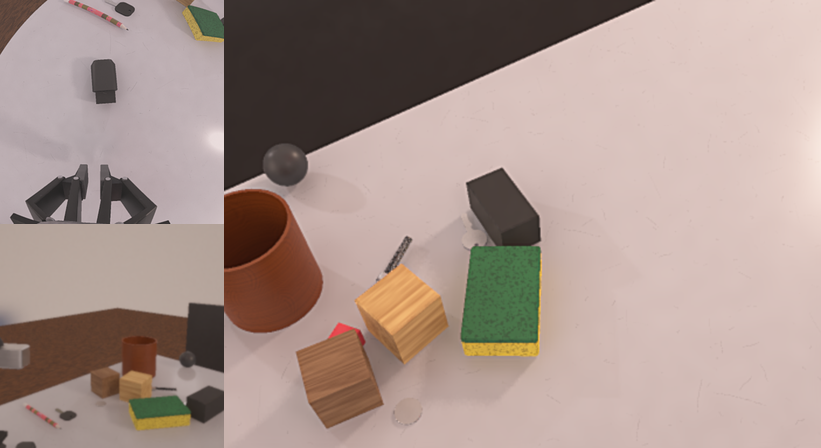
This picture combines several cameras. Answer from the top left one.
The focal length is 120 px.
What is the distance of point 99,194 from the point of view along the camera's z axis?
16.2cm

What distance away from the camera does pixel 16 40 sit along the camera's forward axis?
13.1 cm

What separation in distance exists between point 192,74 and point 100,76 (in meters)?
0.14

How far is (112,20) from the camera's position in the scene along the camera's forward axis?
5.35 inches

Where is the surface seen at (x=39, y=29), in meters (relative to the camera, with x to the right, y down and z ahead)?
(-0.108, -0.130, 0.134)

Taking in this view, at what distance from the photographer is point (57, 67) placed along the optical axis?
0.467ft

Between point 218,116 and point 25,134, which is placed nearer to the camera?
point 25,134

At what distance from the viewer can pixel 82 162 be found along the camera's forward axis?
0.15 metres

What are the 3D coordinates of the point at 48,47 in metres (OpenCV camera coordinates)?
(-0.087, -0.093, 0.139)

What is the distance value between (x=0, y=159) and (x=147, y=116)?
261 mm

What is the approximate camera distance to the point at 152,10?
0.477 ft

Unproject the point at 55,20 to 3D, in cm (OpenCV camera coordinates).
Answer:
(-8.2, -14.2, 13.5)

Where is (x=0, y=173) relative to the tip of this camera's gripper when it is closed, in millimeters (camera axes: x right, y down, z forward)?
(-195, 51, 17)

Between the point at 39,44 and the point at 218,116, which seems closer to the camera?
the point at 39,44

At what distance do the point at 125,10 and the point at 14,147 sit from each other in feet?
0.91

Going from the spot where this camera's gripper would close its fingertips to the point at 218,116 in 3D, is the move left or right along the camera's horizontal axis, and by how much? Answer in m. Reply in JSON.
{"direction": "right", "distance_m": 0.219}

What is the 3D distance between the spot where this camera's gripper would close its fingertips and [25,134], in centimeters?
11.6

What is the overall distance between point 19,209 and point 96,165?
0.23 meters

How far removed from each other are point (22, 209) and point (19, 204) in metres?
0.02

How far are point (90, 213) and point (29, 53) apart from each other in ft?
0.94

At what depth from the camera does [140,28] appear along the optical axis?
0.15m

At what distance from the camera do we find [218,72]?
0.535 feet

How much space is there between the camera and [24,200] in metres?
0.15

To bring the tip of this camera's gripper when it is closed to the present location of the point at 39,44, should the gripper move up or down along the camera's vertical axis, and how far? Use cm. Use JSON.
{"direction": "up", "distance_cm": 17.3}
